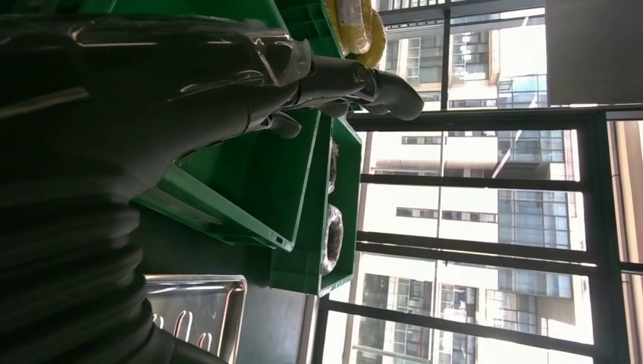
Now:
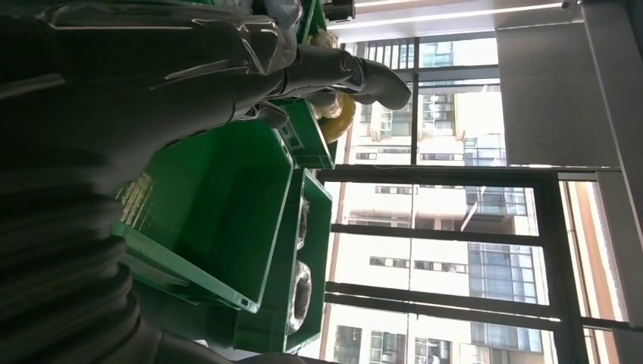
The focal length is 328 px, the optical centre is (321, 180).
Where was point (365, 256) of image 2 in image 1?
[392, 207]
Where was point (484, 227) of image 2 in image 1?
[516, 175]
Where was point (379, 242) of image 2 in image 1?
[407, 191]
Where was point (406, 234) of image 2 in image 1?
[434, 182]
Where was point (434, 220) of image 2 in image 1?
[463, 169]
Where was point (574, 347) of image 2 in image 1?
[609, 292]
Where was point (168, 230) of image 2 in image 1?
[200, 171]
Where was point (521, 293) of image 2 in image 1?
[552, 241]
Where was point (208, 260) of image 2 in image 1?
[241, 202]
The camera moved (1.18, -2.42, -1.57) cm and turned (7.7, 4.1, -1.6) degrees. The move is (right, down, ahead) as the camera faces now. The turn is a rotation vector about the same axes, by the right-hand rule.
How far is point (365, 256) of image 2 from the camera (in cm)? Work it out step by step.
Same point in image 1: (392, 207)
Lens distortion: small
With the camera's turn undone = (392, 207) rotated by (-7.7, -4.1, 1.6) degrees = (368, 253)
Parallax in x = 368 − 365 = 3 px, too small to triangulate
Depth by eye ≈ 177.5 cm
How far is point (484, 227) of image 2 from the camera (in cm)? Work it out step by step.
Same point in image 1: (516, 175)
Lens distortion: small
With the camera's turn undone = (516, 175) rotated by (-7.7, -4.1, 1.6) degrees = (486, 224)
Parallax in y = 224 − 227 = -3 px, too small to triangulate
Depth by eye ≈ 162.6 cm
